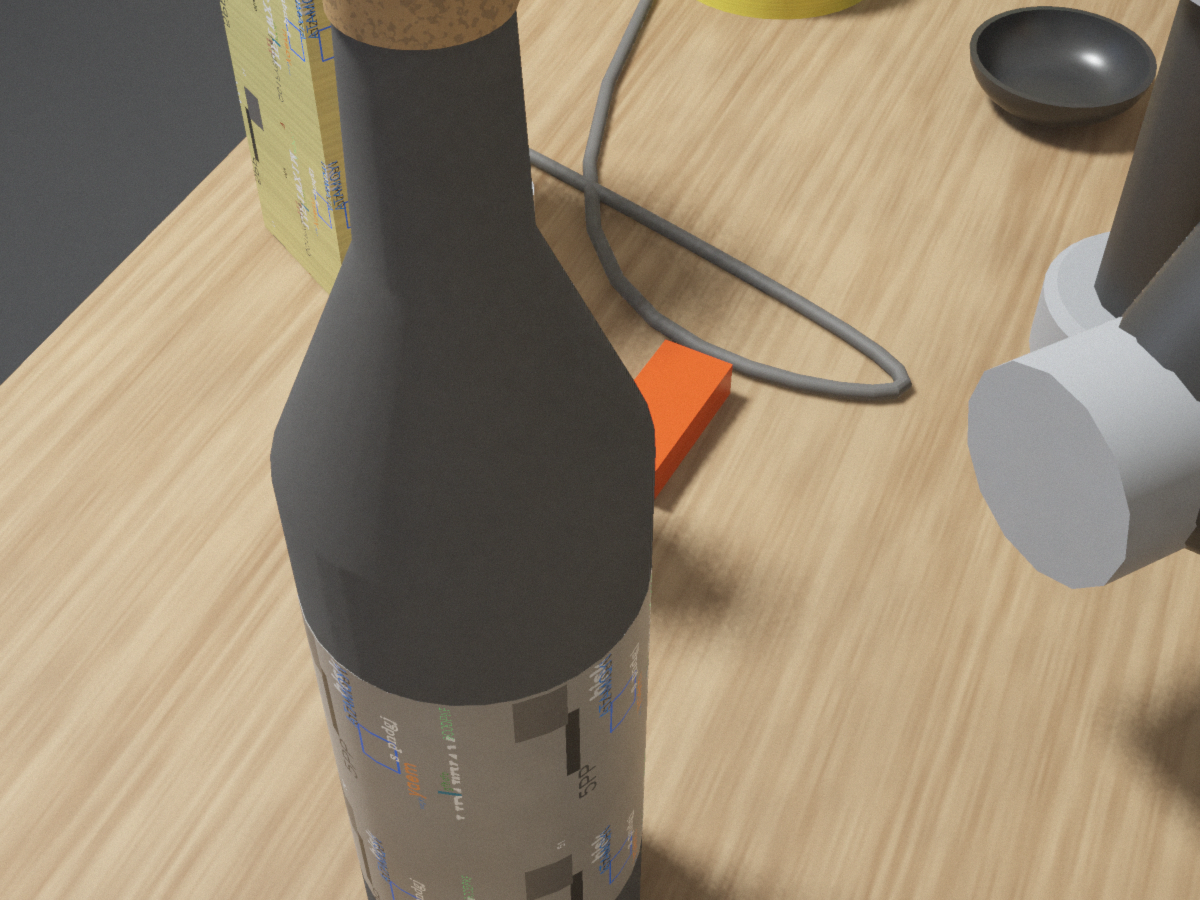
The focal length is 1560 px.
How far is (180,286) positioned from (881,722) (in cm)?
32.8

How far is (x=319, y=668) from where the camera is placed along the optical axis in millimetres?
331

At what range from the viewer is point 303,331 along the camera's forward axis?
606 millimetres

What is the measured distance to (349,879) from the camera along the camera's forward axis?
446 millimetres

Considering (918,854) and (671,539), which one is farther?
(671,539)

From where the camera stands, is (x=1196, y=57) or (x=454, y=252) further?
(x=1196, y=57)

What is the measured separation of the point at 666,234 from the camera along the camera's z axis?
25.24 inches

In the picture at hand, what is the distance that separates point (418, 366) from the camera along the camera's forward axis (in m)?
0.265

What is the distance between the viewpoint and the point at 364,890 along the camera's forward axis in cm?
44.4

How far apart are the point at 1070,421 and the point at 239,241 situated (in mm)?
377

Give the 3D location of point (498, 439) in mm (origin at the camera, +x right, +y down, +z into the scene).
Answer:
(-18, -2, 272)

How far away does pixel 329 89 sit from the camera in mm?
539

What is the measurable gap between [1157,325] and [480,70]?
227mm

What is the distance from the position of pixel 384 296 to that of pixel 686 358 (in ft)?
1.044

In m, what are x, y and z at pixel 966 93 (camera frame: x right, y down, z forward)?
(0.168, -0.164, 0.717)

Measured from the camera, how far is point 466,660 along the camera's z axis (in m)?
0.298

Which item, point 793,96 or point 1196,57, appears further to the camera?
point 793,96
